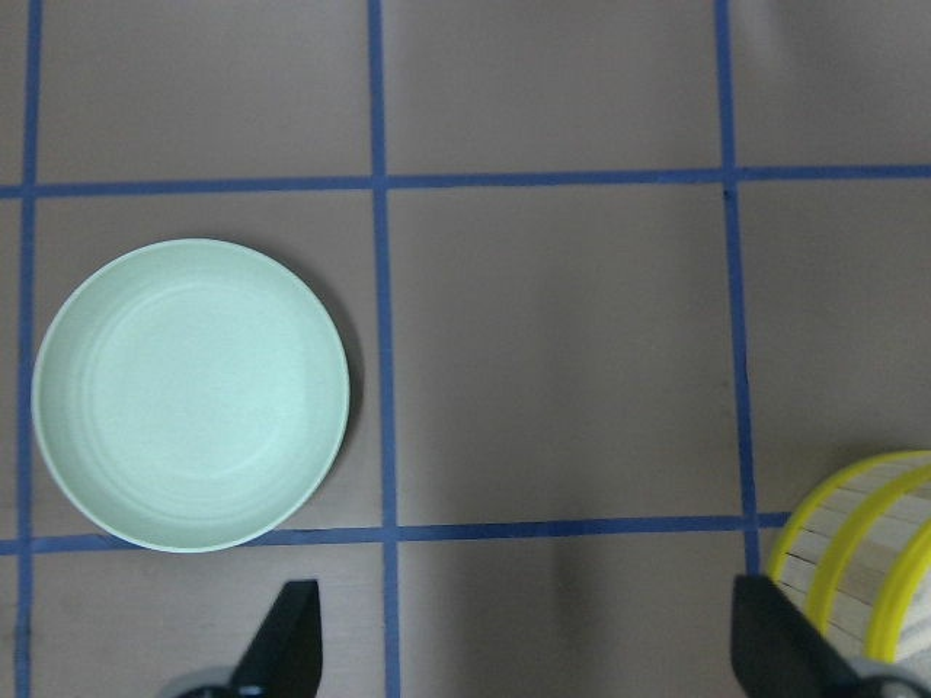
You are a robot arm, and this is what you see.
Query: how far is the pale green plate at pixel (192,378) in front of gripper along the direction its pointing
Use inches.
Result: 11.7 in
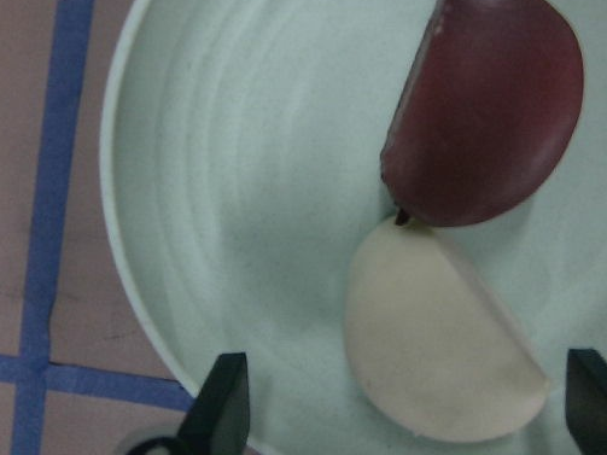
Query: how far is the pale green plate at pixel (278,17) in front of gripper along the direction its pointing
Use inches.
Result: 0.3 in
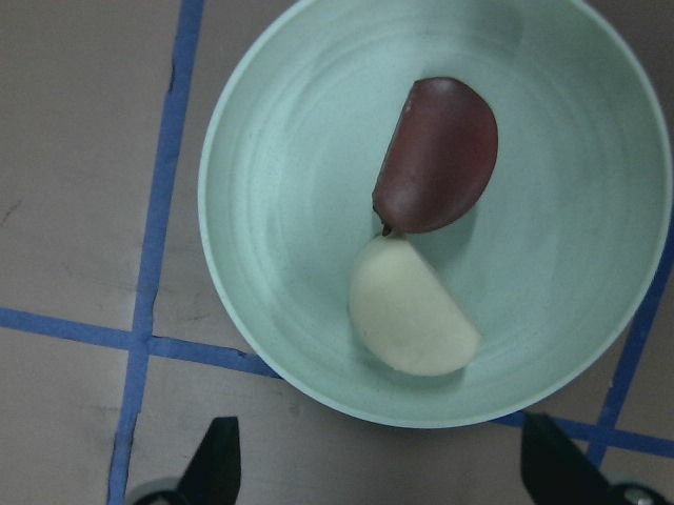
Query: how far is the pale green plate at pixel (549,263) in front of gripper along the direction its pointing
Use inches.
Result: 3.0 in
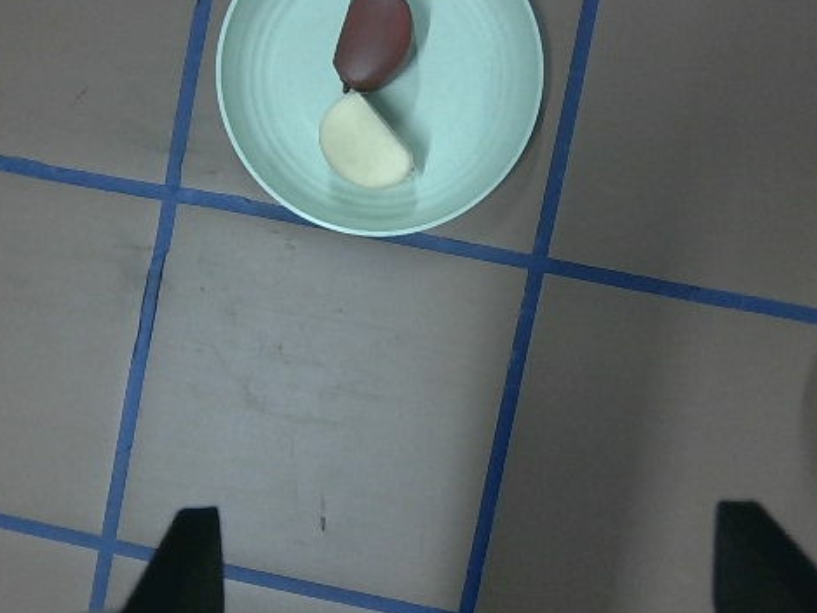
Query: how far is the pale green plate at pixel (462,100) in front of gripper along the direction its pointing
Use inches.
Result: 14.4 in
